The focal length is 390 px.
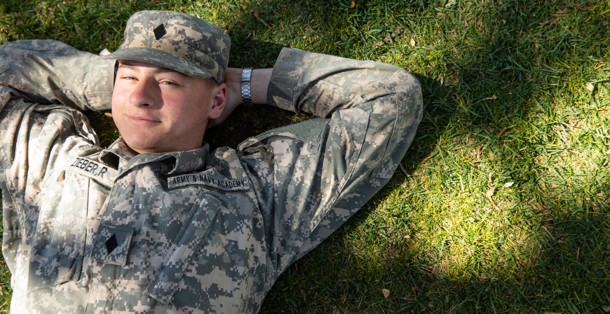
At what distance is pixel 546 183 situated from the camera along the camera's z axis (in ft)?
10.2

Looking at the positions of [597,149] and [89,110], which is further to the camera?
[89,110]

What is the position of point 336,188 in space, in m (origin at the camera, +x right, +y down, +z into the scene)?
(0.23, 0.23, 2.83)

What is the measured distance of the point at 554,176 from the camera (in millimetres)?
3098

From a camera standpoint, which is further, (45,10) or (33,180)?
(45,10)

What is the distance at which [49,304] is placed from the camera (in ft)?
7.85

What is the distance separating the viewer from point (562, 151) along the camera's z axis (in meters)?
3.10

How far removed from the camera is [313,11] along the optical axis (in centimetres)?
355

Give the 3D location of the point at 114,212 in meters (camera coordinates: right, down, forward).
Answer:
(-1.24, 0.36, 2.51)

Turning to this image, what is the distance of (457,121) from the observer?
10.8ft

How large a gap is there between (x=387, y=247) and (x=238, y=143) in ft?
5.32

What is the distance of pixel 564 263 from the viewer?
2979 mm

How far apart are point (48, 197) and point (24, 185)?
39cm

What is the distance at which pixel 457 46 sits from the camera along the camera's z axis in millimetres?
3344

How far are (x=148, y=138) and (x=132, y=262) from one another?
33.1 inches

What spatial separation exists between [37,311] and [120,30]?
2.56 m

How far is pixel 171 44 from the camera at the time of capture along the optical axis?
2.80m

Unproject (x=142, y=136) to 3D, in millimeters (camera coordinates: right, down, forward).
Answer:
(-1134, -146, 2691)

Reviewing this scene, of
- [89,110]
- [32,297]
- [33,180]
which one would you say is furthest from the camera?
[89,110]

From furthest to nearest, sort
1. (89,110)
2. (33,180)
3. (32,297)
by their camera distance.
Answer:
(89,110) > (33,180) > (32,297)

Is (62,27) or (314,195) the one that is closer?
(314,195)

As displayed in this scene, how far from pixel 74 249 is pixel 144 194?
543 millimetres

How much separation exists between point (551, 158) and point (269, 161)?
7.44 feet
